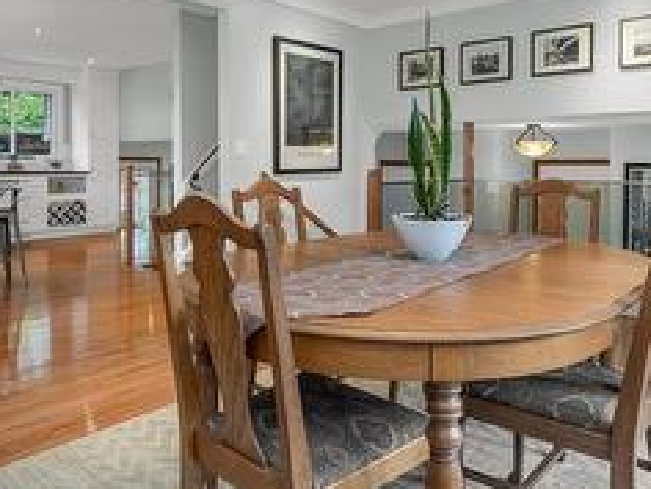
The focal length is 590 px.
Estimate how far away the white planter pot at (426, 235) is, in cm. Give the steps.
Edge pixels: (391, 221), (471, 224)
Real size: about 25.2 cm
Size in the image = sqrt((471 - 391)^2 + (224 - 221)^2) = 80 px
Depth = focal length * real size / size in the image = 590 * 25.2 / 80 = 185.8 cm
